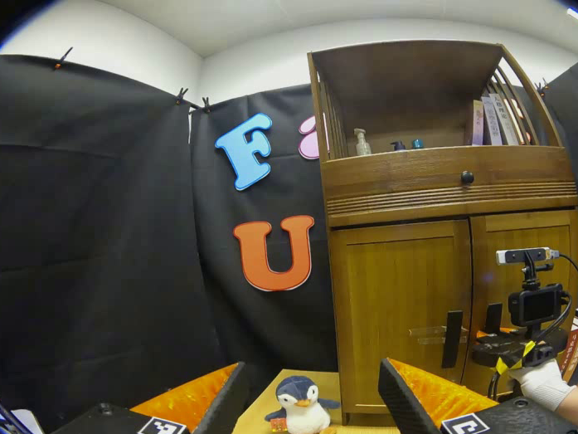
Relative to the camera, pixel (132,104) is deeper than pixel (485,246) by 39.7 cm.
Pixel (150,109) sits 85.2 cm from the camera.
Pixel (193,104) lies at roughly 106.2 cm from the camera.
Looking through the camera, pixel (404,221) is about 43.9 cm away.
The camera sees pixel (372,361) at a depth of 45.0 cm.
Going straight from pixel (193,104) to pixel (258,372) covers 135.1 cm.
